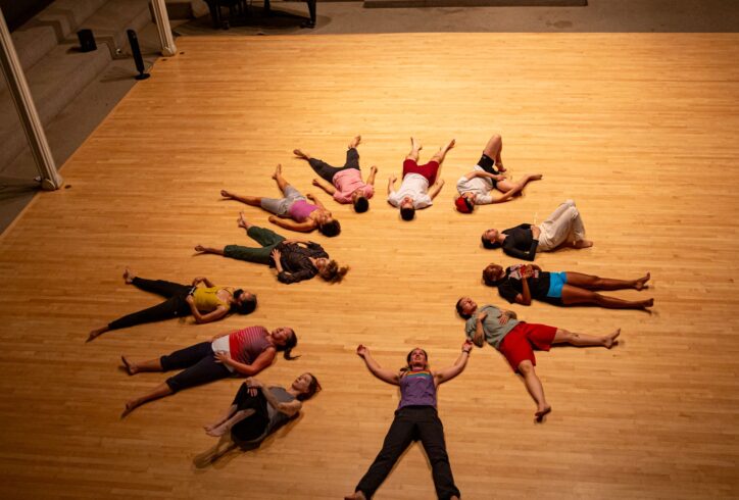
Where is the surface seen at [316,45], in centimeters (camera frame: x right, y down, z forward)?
(-70, -273, 952)

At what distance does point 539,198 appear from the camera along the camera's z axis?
6.53 m

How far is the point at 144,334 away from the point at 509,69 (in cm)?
547

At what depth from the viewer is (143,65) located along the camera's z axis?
29.4 ft

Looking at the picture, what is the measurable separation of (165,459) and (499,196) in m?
3.68

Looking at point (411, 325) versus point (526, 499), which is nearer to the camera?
point (526, 499)

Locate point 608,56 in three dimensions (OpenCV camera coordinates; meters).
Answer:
(2.94, -2.38, 8.77)

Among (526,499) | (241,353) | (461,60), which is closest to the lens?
(526,499)

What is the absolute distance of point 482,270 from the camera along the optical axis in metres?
5.79

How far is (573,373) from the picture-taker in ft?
16.1

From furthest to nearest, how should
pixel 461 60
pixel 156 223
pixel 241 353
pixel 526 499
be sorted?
pixel 461 60 > pixel 156 223 > pixel 241 353 > pixel 526 499

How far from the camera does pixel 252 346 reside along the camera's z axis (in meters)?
5.04

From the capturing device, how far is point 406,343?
5215mm

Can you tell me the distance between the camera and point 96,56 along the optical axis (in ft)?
29.6

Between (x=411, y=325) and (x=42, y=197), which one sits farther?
(x=42, y=197)

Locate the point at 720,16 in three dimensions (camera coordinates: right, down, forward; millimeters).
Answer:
(4755, -3163, 9672)

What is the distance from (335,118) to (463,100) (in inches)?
58.4

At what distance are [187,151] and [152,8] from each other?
3335 mm

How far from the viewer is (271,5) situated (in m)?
10.8

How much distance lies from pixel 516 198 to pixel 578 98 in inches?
83.6

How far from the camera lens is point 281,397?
4652 mm

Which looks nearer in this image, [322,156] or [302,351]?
[302,351]

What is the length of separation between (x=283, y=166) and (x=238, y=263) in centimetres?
151
